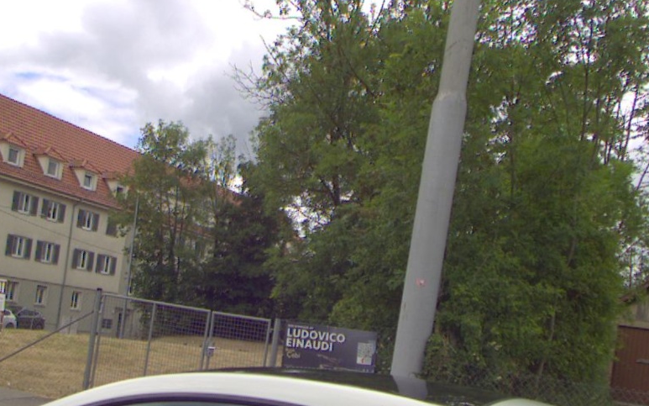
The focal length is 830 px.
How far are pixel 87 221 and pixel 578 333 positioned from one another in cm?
5122

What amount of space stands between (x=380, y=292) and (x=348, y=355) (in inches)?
81.5

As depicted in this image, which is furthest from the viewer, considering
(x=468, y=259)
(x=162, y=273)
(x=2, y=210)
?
(x=2, y=210)

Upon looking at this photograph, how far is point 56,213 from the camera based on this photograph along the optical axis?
5754 cm

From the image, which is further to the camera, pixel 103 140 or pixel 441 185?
pixel 103 140

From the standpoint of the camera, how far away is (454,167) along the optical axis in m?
9.95

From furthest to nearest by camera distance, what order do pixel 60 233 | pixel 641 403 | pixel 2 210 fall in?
pixel 60 233
pixel 2 210
pixel 641 403

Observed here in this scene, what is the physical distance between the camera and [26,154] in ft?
185

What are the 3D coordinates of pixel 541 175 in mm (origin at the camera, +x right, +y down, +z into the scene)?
(3340, -365, 13645)

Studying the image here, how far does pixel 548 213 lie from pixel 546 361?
6.95 ft

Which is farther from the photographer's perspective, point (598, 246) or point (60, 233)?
point (60, 233)

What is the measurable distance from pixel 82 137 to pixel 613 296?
57.2 metres

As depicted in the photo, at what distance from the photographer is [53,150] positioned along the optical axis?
58.2 meters

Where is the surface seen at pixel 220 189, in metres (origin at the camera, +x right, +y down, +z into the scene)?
(-6.46, -0.78, 50.94)

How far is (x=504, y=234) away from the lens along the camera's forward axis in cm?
1243

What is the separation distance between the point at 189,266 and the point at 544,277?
35.4m

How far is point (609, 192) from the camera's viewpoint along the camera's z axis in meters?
16.1

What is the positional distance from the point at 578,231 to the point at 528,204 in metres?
0.73

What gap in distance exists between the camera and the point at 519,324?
11045mm

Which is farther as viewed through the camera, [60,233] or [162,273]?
[60,233]

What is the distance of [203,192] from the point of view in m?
44.5

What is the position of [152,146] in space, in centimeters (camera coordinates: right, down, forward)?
(-911, -282, 4360)

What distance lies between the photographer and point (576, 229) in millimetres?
12611
